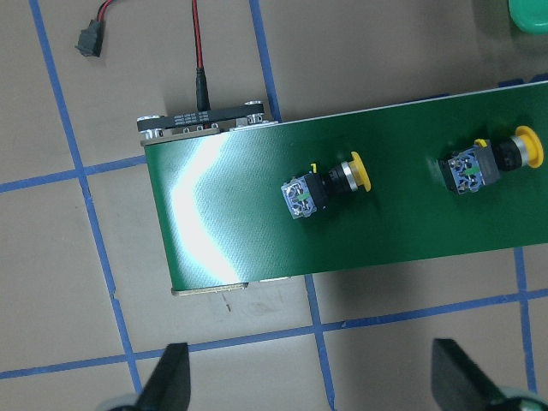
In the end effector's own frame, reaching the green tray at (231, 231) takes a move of 6 cm to the left, 1 cm up and 23 cm forward.
